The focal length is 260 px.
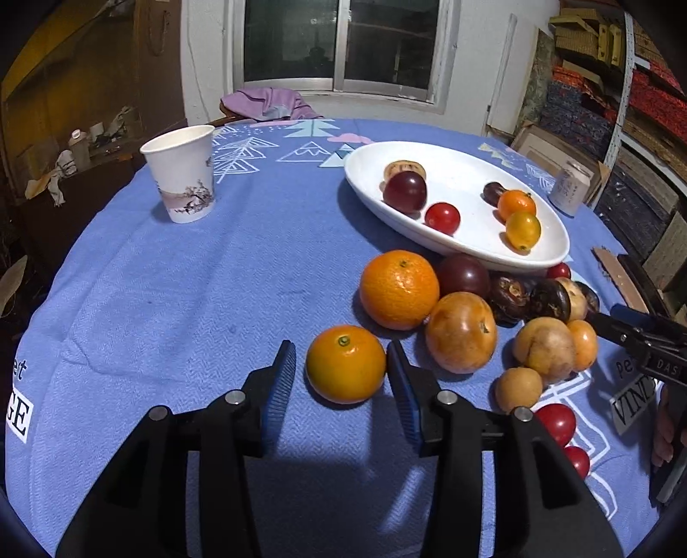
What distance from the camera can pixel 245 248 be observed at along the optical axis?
0.651ft

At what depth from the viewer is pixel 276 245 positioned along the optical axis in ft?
0.667

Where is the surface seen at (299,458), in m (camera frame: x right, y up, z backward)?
(-0.018, -0.081, -0.102)

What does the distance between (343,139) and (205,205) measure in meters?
0.283

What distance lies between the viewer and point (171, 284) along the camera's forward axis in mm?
165

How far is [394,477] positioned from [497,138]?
1.771m

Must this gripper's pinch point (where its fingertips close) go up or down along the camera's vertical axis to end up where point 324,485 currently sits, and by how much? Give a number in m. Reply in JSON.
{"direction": "down", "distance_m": 0.056}

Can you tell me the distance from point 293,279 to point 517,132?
173.4 cm

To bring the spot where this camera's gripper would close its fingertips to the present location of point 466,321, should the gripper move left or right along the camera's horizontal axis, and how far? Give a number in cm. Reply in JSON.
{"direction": "right", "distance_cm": 6.4}

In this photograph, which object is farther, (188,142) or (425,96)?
(425,96)

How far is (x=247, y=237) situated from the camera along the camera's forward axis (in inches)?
8.18

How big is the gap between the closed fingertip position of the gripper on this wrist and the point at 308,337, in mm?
26

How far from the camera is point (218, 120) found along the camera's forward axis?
0.854 metres

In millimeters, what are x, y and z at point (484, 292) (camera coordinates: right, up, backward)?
(94, -6, -152)

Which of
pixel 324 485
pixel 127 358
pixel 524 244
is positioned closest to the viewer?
pixel 324 485

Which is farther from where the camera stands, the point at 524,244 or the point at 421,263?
the point at 524,244

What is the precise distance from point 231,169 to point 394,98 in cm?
126.1

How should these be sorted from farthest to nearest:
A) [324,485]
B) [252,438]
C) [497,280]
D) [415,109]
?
[415,109] > [497,280] > [324,485] > [252,438]

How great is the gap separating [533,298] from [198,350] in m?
0.229

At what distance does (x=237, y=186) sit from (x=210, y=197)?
5.5 cm

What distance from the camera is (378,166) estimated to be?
290mm

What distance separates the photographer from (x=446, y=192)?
28.3 centimetres

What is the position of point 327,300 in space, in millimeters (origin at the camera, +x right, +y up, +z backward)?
(-8, -11, -169)

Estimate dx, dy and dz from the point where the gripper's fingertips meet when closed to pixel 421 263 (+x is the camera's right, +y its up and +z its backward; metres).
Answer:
(0.047, 0.046, -0.015)

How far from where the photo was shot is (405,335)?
0.155 m

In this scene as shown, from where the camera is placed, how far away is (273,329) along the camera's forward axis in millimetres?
150

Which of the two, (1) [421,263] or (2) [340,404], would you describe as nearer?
(2) [340,404]
